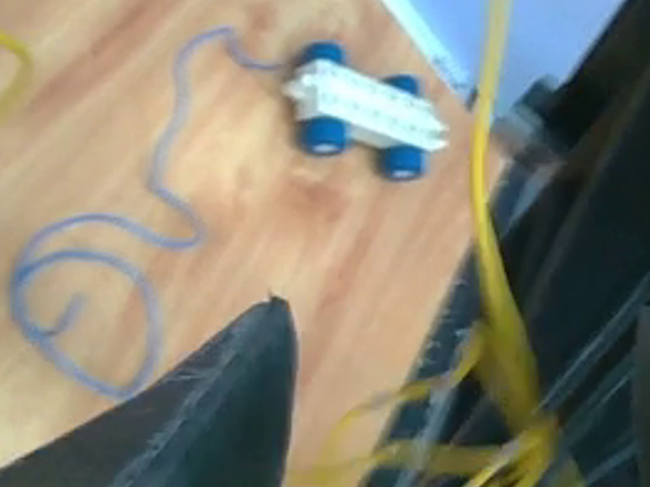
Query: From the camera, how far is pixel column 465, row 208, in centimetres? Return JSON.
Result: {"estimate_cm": 71.1}
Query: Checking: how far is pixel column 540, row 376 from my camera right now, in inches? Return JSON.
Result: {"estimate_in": 6.9}
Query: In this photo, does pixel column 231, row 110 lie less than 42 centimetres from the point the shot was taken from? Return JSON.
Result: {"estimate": false}
